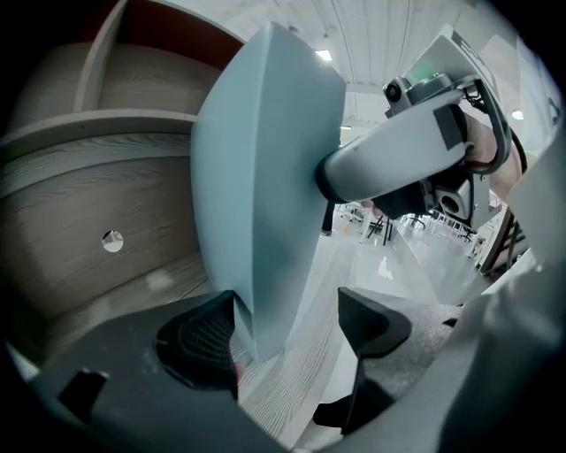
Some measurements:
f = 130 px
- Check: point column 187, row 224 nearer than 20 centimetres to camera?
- No
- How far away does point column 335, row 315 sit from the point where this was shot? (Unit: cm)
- 24.5 centimetres
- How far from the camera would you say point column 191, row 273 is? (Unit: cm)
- 29.1 centimetres
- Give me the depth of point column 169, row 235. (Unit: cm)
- 29.0 centimetres
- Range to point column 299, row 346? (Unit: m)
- 0.183 metres
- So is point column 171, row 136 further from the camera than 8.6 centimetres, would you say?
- Yes
